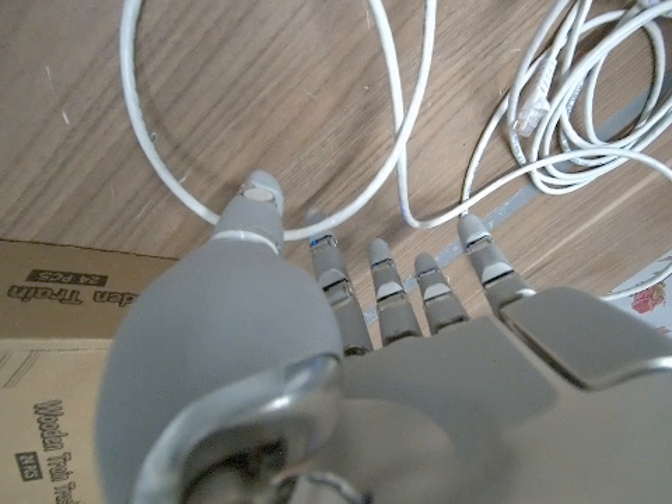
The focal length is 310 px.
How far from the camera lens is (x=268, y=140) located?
0.617 ft

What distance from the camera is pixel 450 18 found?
176 mm

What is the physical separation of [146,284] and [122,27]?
11.8 cm

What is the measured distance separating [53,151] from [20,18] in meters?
0.051

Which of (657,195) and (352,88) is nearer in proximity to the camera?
(352,88)

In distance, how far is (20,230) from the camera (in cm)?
18.3

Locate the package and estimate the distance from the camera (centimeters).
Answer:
[2, 322], 14.7 centimeters

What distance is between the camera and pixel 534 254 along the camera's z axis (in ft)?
1.035

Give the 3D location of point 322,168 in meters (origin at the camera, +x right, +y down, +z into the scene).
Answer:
(-0.008, -0.050, 0.206)

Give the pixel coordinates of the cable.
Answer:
(399, 140)

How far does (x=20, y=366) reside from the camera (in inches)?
5.97

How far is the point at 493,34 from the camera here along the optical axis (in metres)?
0.185

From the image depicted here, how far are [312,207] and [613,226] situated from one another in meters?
0.341

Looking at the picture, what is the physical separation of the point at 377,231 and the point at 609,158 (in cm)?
21.3

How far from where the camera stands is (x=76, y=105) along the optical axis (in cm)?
15.9

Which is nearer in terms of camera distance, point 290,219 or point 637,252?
point 290,219

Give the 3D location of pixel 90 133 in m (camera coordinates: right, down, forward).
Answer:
(-0.121, -0.054, 0.166)

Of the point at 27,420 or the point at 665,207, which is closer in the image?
the point at 27,420

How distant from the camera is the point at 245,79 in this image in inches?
6.63
